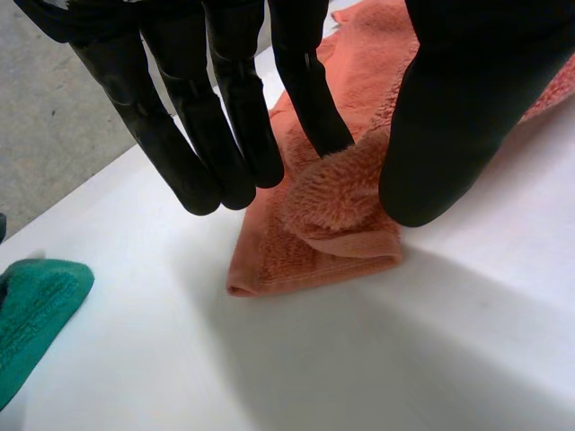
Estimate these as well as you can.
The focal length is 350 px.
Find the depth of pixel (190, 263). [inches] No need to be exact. 8 inches
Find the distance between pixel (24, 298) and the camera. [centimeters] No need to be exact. 22 centimeters
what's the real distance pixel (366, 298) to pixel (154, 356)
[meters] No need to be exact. 0.10 meters
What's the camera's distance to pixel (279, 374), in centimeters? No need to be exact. 13 centimeters
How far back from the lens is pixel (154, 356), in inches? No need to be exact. 7 inches
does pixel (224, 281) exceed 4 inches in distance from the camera yes
